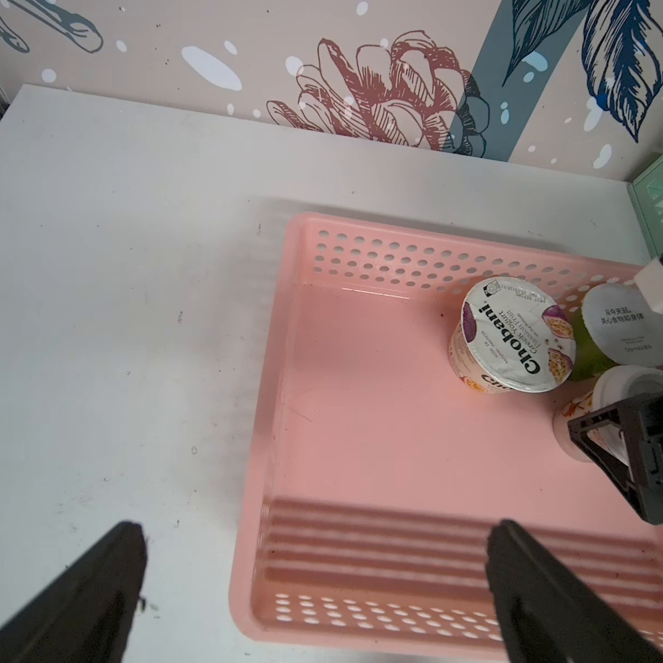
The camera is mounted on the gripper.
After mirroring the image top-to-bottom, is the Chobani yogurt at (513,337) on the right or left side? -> right
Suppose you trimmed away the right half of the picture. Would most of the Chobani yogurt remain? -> no
